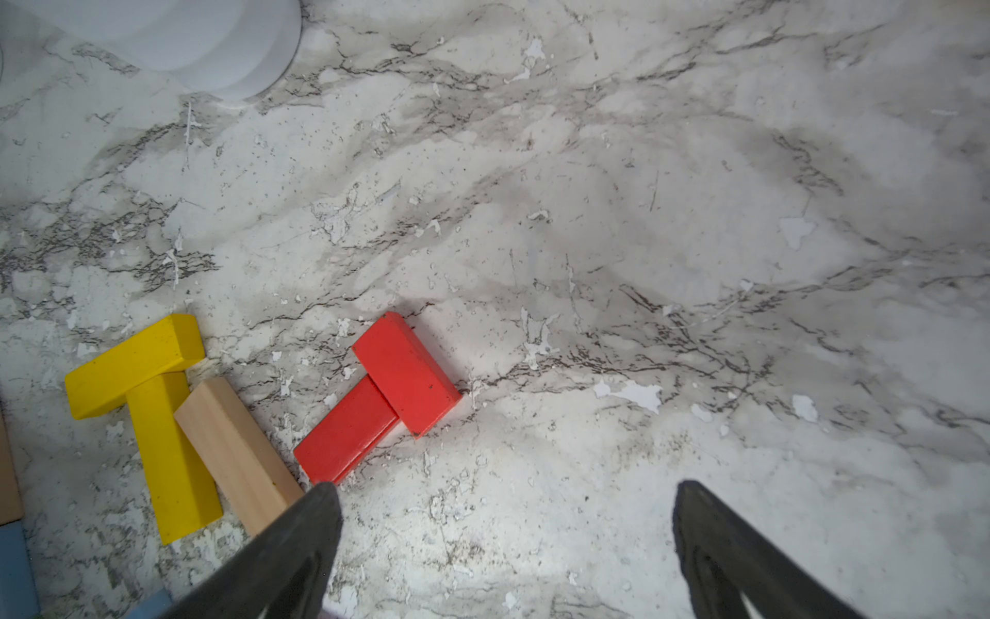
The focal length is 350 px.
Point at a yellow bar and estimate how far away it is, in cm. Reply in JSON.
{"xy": [163, 349], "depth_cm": 21.6}
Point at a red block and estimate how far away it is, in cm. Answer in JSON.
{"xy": [352, 428], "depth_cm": 19.1}
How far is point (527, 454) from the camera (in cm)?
18.7
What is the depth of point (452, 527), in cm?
19.1
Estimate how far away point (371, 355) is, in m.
0.191
